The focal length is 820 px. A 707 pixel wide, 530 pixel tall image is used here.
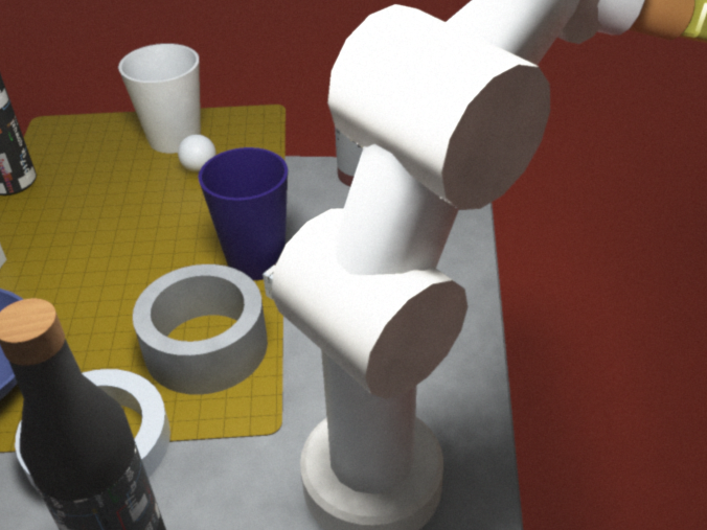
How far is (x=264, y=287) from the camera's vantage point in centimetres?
75.3

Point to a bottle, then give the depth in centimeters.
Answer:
[81,452], 44.5 centimeters

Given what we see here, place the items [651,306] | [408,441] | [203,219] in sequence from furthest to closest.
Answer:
[651,306]
[203,219]
[408,441]

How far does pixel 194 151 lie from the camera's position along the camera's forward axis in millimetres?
862

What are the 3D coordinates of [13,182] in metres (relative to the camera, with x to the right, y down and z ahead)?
(-0.352, -0.085, 0.856)

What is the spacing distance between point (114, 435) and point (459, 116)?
10.24 inches

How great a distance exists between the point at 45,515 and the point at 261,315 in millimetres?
218

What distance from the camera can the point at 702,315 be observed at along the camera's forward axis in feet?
5.712

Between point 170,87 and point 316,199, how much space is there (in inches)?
7.47

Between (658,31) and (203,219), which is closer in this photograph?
(658,31)

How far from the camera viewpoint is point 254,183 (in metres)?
0.758

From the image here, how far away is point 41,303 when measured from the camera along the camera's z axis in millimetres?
416

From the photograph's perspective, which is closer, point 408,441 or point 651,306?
point 408,441

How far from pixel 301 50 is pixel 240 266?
2038 millimetres

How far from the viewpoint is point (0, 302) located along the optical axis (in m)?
0.703

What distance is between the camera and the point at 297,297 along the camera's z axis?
0.455 metres

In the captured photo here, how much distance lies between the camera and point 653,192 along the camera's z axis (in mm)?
2061

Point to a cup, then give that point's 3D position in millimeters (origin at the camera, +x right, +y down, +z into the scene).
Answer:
(166, 98), at (-195, -174, 863)

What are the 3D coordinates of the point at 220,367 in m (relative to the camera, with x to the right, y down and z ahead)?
(-0.105, 0.081, 0.646)
